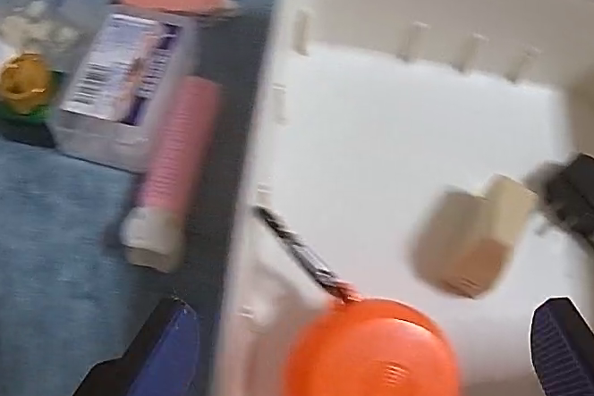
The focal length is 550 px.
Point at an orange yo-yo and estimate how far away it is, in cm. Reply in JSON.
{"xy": [372, 391], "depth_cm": 21.1}
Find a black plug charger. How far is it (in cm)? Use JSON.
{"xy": [589, 206], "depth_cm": 30.3}
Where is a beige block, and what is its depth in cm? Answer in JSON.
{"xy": [473, 237], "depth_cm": 26.5}
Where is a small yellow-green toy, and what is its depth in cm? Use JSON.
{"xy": [28, 89], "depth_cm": 24.9}
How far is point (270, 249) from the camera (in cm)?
27.5
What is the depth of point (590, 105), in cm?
37.0
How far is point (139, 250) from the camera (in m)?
0.241
